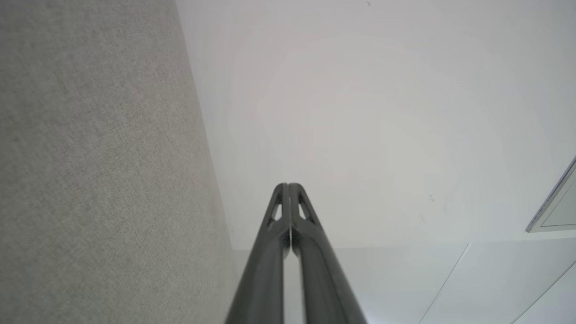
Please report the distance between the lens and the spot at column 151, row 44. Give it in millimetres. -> Around 241 millimetres.
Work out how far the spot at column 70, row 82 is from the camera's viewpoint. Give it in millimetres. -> Around 150 millimetres.
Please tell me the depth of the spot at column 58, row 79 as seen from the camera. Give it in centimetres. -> Around 14.2 centimetres.
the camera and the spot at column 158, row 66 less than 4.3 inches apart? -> No.
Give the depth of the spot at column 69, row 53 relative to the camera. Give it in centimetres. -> Around 14.8 centimetres.
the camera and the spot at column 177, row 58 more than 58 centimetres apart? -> No.
